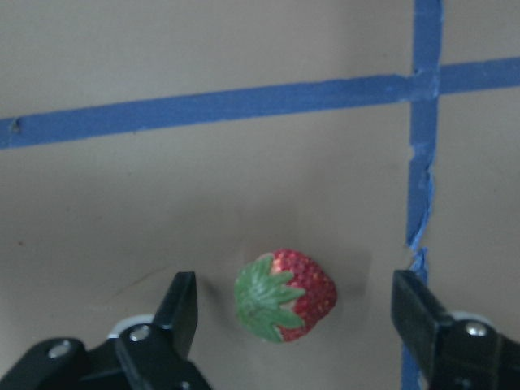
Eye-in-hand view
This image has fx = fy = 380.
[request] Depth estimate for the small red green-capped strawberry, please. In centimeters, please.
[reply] 13.6 centimetres
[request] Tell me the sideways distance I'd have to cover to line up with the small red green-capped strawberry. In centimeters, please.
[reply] left: 0.4 centimetres
